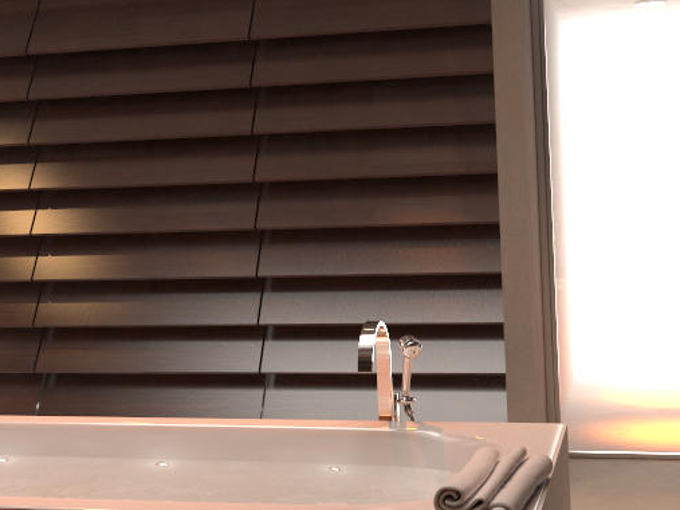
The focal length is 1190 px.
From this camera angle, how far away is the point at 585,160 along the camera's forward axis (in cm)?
474

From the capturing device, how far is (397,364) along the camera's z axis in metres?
4.62

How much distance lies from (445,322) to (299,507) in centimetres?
235

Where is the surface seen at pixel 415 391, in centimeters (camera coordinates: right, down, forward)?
(29, 52, 466)

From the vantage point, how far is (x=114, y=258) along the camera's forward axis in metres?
4.92

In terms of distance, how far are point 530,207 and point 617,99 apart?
655 millimetres

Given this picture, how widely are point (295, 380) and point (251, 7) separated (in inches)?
59.3

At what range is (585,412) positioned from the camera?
15.8 feet

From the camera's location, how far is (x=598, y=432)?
15.7 feet

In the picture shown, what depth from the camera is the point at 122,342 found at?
495 cm

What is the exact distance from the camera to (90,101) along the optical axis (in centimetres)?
496

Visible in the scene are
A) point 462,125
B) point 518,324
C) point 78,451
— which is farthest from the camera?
point 462,125

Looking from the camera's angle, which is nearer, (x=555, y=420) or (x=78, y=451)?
(x=78, y=451)

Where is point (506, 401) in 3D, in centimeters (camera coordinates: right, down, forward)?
(63, 55, 456)

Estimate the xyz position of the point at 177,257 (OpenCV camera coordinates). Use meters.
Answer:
(-0.66, 0.01, 4.85)

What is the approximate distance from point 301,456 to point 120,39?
7.91 feet

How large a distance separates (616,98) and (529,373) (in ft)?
3.89

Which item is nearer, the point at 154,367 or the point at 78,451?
the point at 78,451

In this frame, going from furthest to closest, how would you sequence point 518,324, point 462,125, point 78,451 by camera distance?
1. point 462,125
2. point 518,324
3. point 78,451

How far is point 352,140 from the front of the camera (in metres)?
4.68

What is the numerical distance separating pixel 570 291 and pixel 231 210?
1397mm

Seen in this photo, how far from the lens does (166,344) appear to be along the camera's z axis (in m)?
4.90

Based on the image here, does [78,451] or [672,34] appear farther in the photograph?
[672,34]
